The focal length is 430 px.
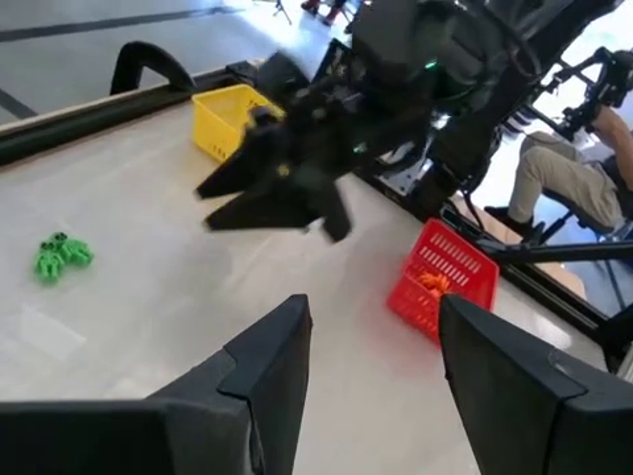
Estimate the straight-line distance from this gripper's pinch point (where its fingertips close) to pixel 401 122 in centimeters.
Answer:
26.0

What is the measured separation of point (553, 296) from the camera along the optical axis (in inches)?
27.00

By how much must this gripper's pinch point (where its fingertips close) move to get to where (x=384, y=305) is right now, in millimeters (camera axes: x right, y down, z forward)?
(65, 60, 391)

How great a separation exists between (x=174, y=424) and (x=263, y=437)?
30 millimetres

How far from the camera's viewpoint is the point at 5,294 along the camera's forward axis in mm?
320

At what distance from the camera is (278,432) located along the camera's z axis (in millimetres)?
75

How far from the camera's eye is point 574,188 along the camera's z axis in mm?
1961

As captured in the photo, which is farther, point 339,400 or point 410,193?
point 410,193

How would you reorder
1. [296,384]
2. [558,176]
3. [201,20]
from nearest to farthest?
[296,384]
[558,176]
[201,20]

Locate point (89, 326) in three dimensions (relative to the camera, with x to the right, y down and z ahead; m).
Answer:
(-0.174, 0.068, 0.333)

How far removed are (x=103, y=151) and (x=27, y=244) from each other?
14.2cm

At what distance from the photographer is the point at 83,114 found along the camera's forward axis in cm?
45.5

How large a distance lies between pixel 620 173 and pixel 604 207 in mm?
174

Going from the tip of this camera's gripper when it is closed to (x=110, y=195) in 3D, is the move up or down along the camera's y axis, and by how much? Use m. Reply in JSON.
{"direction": "up", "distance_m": 0.060}

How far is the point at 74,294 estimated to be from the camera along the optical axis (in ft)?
1.124

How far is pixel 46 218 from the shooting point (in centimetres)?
37.1

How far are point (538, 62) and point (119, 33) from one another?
240.2cm

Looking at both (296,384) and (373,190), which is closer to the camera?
(296,384)

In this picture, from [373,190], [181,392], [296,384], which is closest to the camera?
[181,392]

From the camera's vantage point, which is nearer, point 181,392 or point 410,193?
point 181,392

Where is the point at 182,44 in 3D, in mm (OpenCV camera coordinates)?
(-766, -1111, 2486)

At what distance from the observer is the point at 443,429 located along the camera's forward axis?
416mm

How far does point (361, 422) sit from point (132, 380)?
0.198 metres

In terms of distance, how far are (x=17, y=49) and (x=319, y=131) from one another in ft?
6.703

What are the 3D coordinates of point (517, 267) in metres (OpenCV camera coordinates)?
(0.333, 0.049, 0.690)

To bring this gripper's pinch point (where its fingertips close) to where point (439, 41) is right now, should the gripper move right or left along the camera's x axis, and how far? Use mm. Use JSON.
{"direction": "right", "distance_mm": 74}

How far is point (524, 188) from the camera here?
2.052 metres
